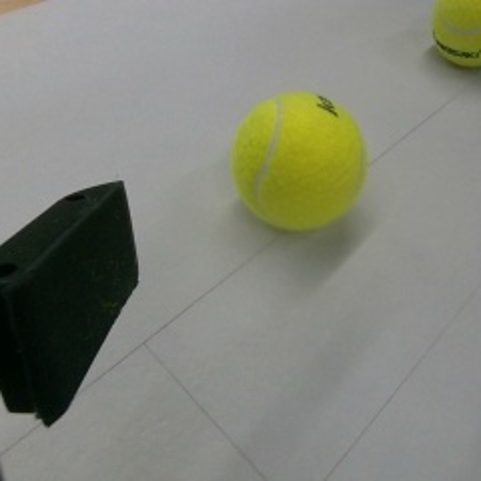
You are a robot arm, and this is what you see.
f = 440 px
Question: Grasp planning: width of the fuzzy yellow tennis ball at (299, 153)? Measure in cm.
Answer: Approx. 6.1 cm

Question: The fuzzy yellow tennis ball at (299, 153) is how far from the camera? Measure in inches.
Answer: Approx. 7.3 in

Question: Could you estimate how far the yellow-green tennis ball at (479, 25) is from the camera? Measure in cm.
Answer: Approx. 29.6 cm

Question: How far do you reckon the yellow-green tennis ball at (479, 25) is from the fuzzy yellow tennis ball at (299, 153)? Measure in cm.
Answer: Approx. 20.1 cm

